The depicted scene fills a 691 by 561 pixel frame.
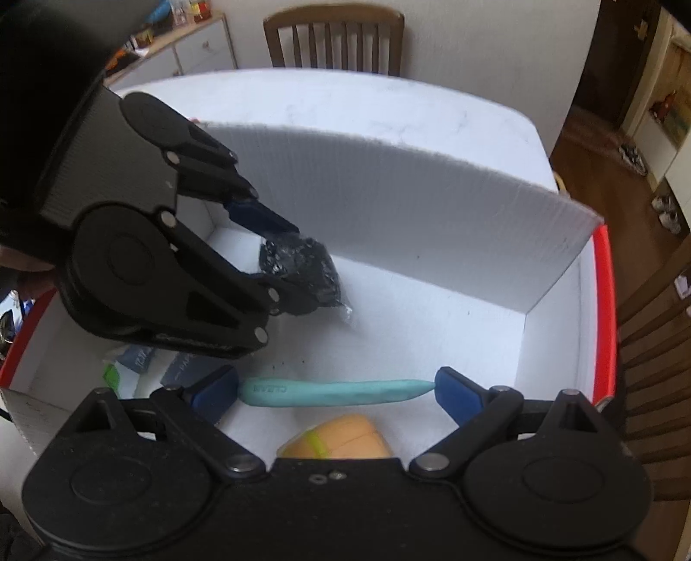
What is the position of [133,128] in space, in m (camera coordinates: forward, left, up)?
(0.102, 0.088, 0.071)

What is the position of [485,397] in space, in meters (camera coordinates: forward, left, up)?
(0.096, -0.049, -0.034)

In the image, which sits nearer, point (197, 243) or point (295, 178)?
point (197, 243)

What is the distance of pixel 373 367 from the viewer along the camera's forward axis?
206 mm

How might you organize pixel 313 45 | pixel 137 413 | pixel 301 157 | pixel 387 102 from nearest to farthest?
pixel 137 413 < pixel 301 157 < pixel 387 102 < pixel 313 45

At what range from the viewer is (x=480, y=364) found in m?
0.20

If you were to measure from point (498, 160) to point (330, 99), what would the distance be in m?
0.23

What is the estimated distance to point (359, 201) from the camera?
19.1cm

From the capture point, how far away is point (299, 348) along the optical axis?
0.21 metres

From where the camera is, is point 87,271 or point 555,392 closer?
point 87,271

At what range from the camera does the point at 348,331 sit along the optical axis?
0.718ft

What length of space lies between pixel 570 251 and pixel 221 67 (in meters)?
1.33

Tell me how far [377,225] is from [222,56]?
4.081ft

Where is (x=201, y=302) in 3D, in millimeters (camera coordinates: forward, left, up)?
(107, 49, -3)

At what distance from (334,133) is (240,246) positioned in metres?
0.14

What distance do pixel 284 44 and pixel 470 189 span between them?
1083mm

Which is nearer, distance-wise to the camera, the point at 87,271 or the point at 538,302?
the point at 87,271

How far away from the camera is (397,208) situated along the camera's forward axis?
185 mm

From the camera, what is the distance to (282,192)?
20.8cm

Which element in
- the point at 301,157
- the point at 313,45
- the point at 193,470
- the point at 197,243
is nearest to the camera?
the point at 193,470

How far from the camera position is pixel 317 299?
0.615 feet

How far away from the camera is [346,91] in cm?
38.8

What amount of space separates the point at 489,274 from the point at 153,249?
7.57 inches
